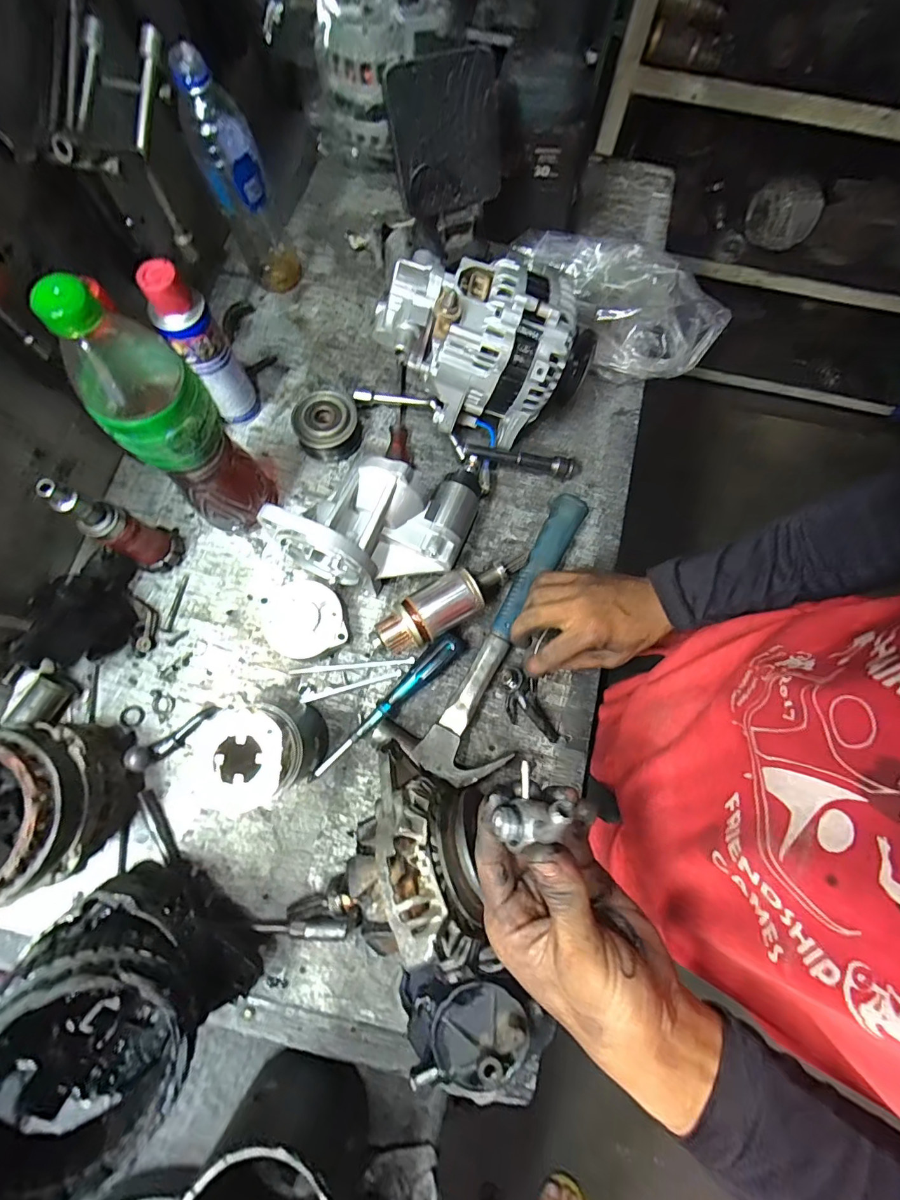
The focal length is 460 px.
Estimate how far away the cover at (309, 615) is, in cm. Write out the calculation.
Edges: (260, 620), (347, 620)
True size across the line of sight ≈ 8.9 cm
Size in the image = 347 - 260 = 87 px
Depth = focal length · true size / size in the image = 460 · 8.9 / 87 = 47.1 cm
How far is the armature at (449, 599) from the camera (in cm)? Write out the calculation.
Edges: (379, 648), (522, 556)
True size across the line of sight ≈ 17.5 cm
Size in the image = √((522 - 379)² + (648 - 556)²) = 170 px
Depth = focal length · true size / size in the image = 460 · 17.5 / 170 = 47.4 cm
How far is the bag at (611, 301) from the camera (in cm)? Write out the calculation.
Edges: (533, 231), (679, 377)
True size across the line of sight ≈ 24.9 cm
Size in the image = √((679 - 533)² + (377 - 231)²) = 206 px
Depth = focal length · true size / size in the image = 460 · 24.9 / 206 = 55.6 cm
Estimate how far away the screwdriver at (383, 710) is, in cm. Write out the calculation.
Edges: (312, 775), (460, 637)
True size across the line of sight ≈ 20.1 cm
Size in the image = √((460 - 312)² + (775 - 637)²) = 202 px
Depth = focal length · true size / size in the image = 460 · 20.1 / 202 = 45.8 cm
